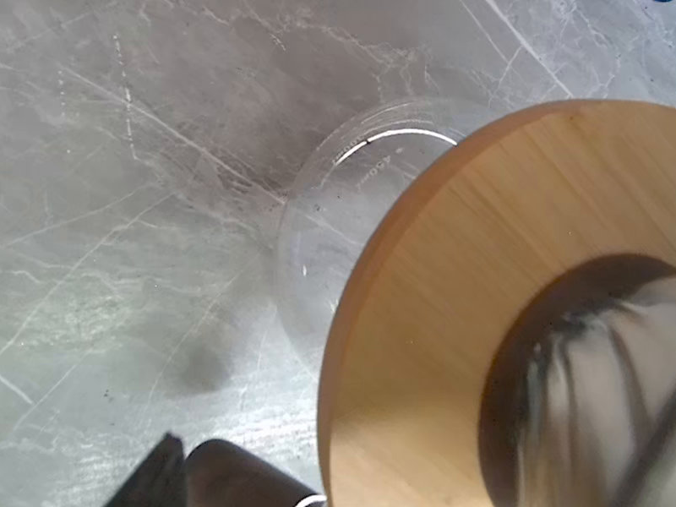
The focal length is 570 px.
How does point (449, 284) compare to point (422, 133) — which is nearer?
point (449, 284)

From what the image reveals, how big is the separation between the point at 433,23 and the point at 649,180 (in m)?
0.129

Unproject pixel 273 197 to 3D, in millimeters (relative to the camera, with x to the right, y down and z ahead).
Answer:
(-24, -22, 219)

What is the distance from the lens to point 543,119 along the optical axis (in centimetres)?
10.3

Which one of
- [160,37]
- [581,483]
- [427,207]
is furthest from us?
[160,37]

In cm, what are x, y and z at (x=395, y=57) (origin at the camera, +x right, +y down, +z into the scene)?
(2.3, -7.3, 21.5)

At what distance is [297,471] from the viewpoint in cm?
25.1

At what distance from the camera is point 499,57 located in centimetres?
22.6

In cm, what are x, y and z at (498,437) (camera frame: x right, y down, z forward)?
(3.2, 3.3, 11.8)

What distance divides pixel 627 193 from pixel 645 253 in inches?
0.52

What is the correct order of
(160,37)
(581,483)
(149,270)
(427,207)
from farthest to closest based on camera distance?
(149,270) → (160,37) → (427,207) → (581,483)

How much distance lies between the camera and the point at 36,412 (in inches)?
8.63

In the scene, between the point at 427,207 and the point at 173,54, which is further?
the point at 173,54

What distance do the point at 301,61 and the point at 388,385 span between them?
0.135 metres

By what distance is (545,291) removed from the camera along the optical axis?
0.112 metres

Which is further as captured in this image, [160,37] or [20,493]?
[20,493]

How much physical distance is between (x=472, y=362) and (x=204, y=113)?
136mm

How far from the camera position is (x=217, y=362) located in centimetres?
23.1

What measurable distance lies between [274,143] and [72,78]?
7.1 cm

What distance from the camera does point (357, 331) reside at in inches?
4.17

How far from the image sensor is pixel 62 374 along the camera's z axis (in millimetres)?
218

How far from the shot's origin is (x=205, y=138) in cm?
20.7

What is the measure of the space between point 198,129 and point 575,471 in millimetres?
164
